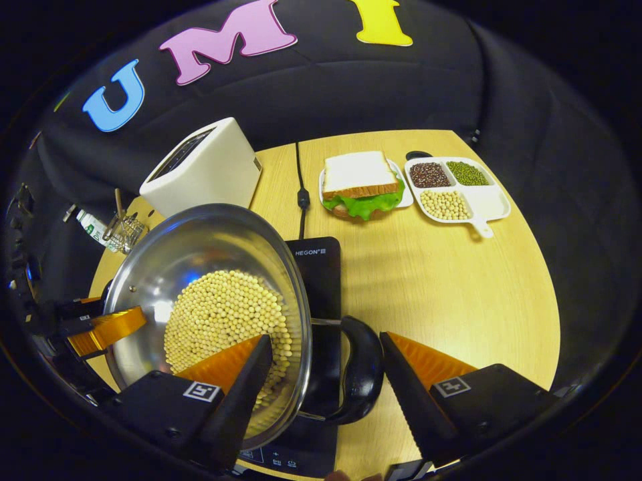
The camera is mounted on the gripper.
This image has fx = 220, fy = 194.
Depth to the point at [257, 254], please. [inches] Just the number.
7.7

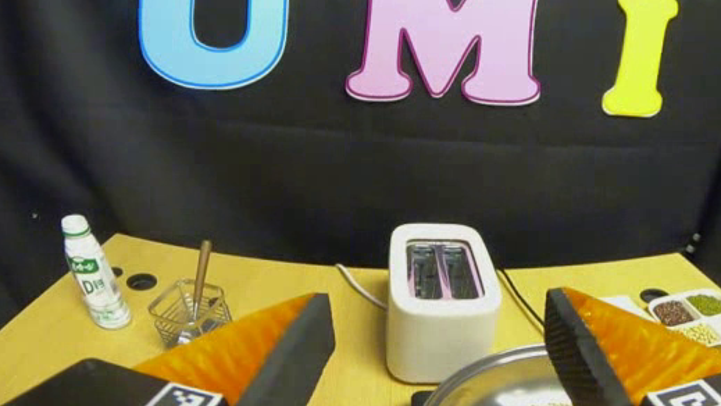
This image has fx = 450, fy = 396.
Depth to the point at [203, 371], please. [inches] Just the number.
4.1

